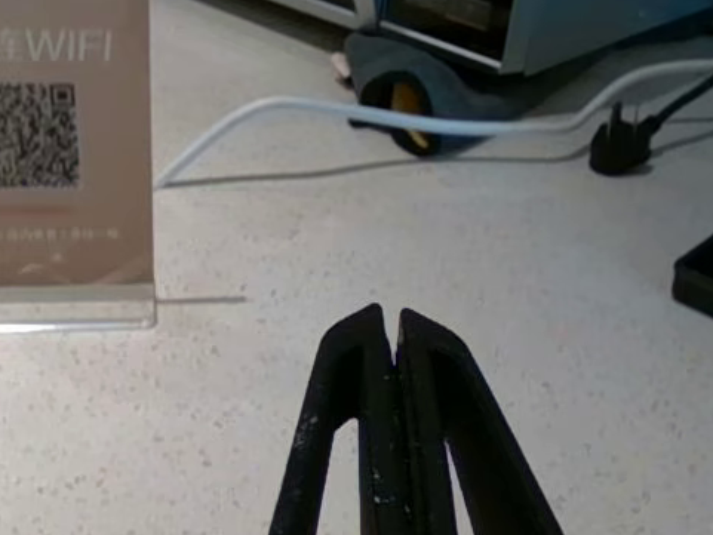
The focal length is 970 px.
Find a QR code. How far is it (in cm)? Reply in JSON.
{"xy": [14, 116], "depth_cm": 36.6}
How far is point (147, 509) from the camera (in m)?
0.330
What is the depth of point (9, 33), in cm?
34.7
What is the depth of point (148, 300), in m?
0.419
